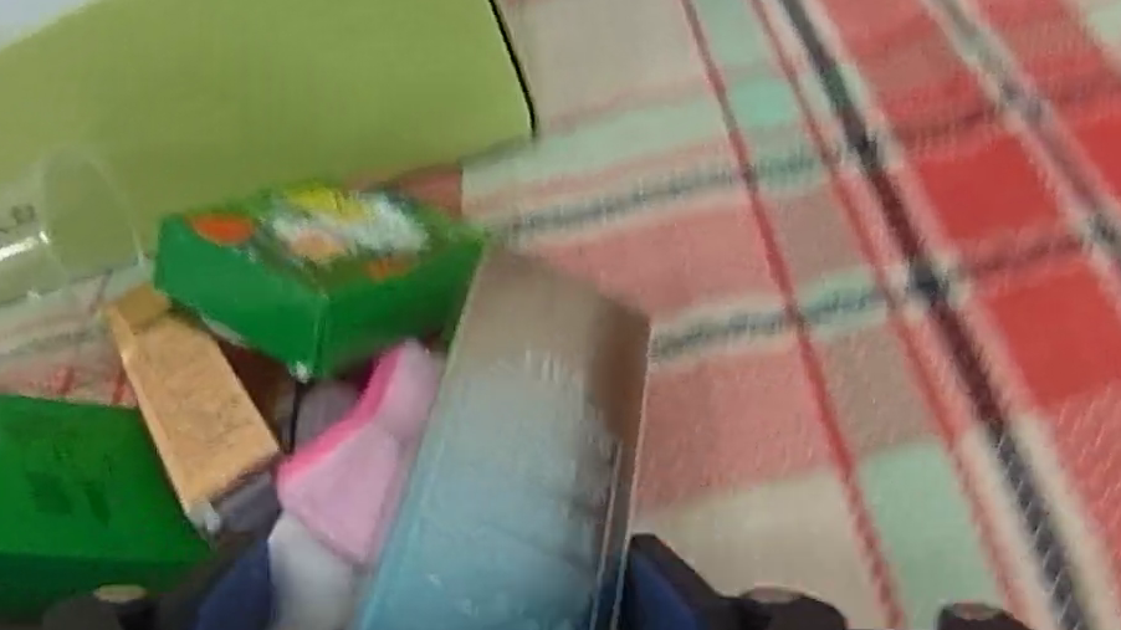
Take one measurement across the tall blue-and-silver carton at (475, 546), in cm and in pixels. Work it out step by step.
Actual size: about 3.2 cm
Edges: (391, 518), (617, 595)
Size in the image = sqrt((617 - 391)^2 + (595 - 518)^2) = 239 px
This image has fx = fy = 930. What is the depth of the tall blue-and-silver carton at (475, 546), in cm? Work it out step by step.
Depth = focal length * actual size / size in the image = 930 * 3.2 / 239 = 12.5 cm
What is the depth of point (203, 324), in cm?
21.3
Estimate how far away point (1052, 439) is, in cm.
15.2
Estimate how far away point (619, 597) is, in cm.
11.9
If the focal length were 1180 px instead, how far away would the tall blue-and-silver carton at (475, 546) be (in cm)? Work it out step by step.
Depth = focal length * actual size / size in the image = 1180 * 3.2 / 239 = 15.8 cm
